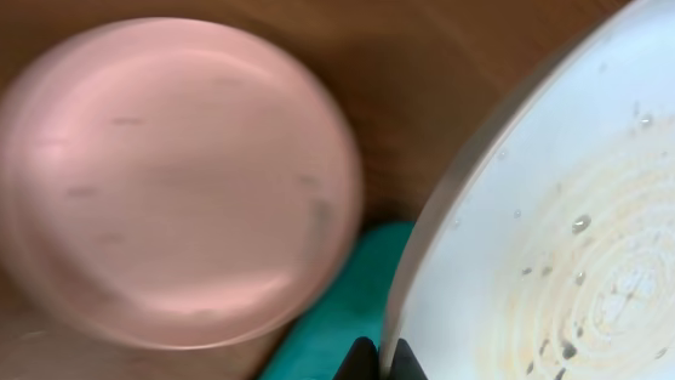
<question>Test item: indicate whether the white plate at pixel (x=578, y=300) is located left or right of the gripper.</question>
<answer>Right for the white plate at pixel (x=578, y=300).</answer>
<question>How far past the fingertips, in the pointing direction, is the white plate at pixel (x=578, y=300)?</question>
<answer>About 2.4 cm.</answer>
